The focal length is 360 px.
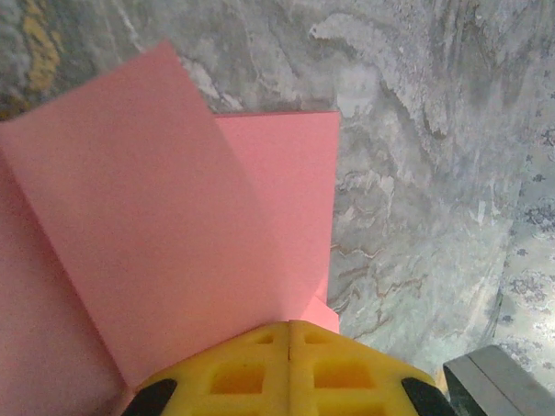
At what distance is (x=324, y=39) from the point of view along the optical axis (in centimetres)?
8.7

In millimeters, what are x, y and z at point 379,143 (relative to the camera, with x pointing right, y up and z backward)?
(35, 22, -122)

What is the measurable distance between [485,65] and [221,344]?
0.22 meters

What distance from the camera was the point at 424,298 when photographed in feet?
0.68

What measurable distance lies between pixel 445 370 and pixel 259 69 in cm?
13.9

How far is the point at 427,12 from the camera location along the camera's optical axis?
131mm

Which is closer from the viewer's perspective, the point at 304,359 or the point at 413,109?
the point at 304,359

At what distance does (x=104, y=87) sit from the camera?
51mm

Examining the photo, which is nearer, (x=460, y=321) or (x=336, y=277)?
(x=336, y=277)

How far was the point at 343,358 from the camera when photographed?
7.0 cm

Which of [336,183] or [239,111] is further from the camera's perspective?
[336,183]

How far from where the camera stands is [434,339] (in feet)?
0.82

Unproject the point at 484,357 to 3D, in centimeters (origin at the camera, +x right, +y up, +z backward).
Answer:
(8.1, -5.8, -13.8)

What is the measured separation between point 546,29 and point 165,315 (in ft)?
1.52

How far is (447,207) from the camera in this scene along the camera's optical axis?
206mm

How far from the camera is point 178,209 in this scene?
6.4cm
